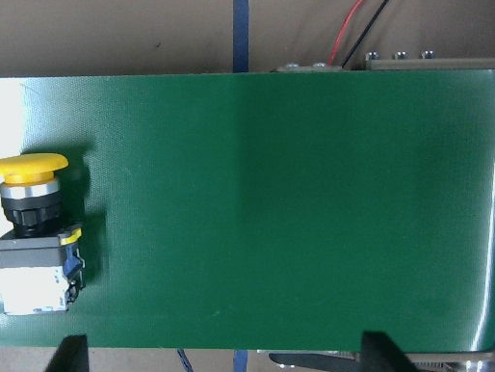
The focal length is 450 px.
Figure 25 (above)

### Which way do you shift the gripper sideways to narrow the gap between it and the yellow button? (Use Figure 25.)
left

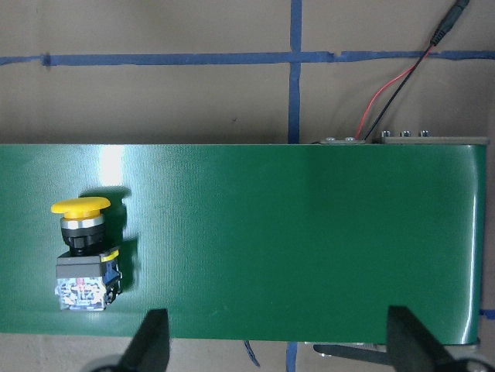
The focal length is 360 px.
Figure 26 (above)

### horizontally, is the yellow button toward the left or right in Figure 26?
left

